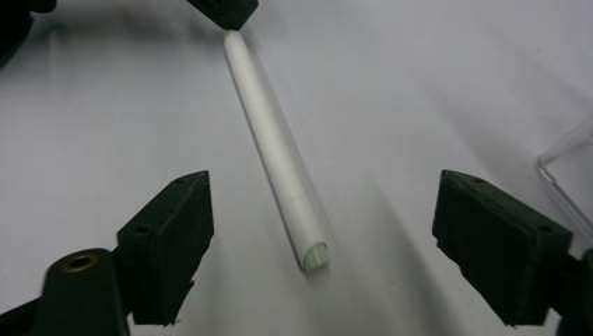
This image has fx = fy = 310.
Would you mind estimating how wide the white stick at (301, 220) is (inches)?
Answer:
0.5 in
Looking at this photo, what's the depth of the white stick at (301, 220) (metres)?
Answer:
0.128 m
